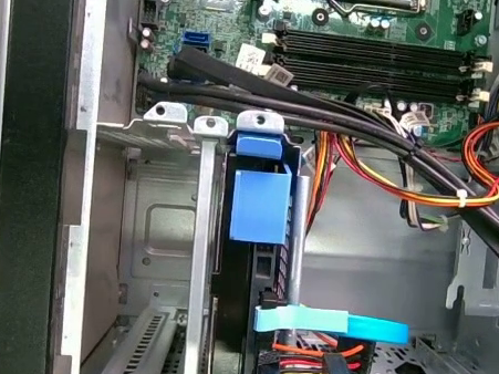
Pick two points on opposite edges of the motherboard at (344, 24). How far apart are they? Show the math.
True size ≈ 24.4 cm
Opposite edges: (140, 6), (488, 37)
Size in the image = √((488 − 140)² + (37 − 6)²) = 349 px
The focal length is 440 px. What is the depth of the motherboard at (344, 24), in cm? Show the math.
Distance = focal length × true size ÷ size in the image = 440 × 24.4 ÷ 349 = 30.8 cm
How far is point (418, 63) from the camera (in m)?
0.304
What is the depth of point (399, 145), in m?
0.248
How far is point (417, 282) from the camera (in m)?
0.334
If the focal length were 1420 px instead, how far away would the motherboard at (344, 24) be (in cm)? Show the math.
Distance = focal length × true size ÷ size in the image = 1420 × 24.4 ÷ 349 = 99.3 cm
